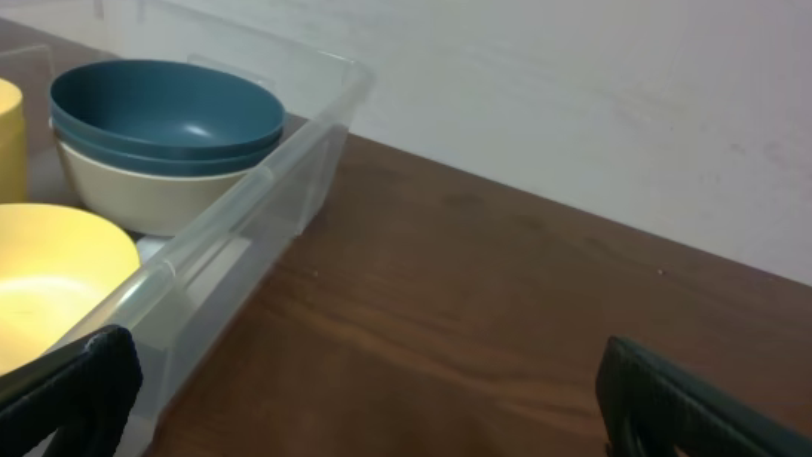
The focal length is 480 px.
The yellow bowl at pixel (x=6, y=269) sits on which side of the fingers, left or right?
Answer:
left
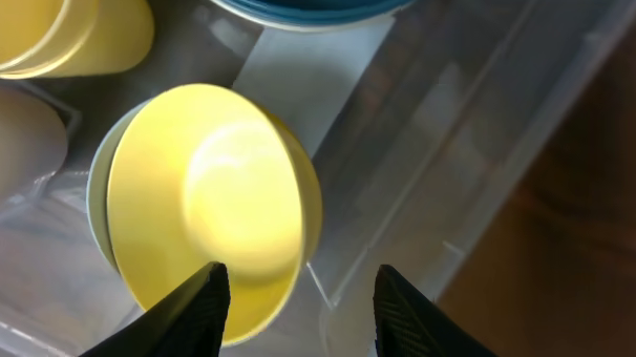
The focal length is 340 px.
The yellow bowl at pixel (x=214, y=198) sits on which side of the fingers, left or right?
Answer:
left
